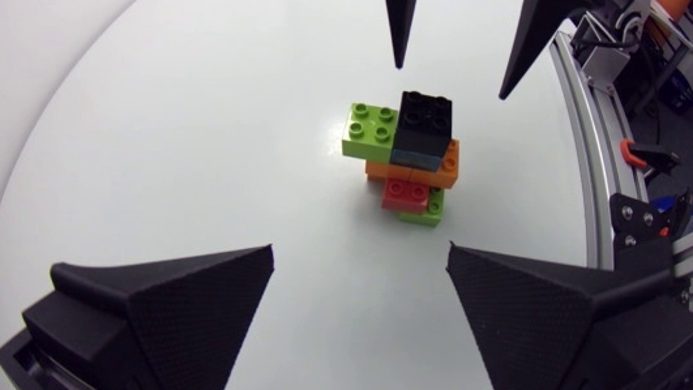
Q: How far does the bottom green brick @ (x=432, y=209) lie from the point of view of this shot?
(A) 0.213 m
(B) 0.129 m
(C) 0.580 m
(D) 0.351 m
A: A
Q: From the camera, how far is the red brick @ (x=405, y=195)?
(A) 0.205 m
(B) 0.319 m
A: A
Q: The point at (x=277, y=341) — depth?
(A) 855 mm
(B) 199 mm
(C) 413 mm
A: B
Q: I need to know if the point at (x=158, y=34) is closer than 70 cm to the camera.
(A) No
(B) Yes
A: B
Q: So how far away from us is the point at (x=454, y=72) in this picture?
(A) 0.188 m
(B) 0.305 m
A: B
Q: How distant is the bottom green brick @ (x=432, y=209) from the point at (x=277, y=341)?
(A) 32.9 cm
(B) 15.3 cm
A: B
